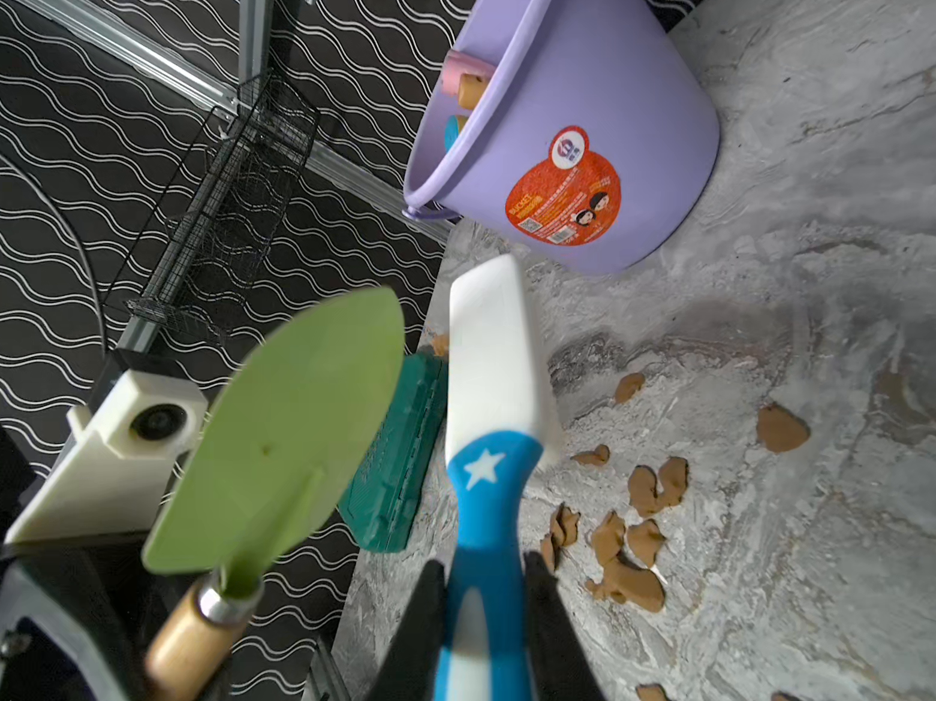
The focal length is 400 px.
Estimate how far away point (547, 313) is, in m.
0.419
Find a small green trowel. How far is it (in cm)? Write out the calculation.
Location: (299, 410)
Edge pixels: (146, 671), (373, 289)
Size in pixels = sqrt((373 - 146)^2 + (671 - 289)^2) = 444 px
True size: about 14.3 cm
Depth = focal length * true size / size in pixels = 400 * 14.3 / 444 = 12.9 cm
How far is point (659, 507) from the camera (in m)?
0.244
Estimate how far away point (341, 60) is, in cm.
59.4
